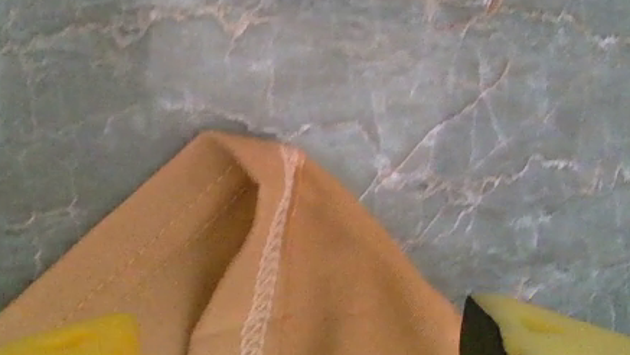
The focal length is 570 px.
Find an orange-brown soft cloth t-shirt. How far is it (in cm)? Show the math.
Position in the image: (296, 341)
Opposite edges: (20, 296), (441, 296)
Apparent size = 441 - 20 = 421 px
True size ≈ 10.1 cm
Depth = focal length × true size / apparent size = 570 × 10.1 / 421 = 13.7 cm
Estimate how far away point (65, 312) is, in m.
0.116
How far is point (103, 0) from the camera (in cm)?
11.3
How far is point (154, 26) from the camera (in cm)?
11.7
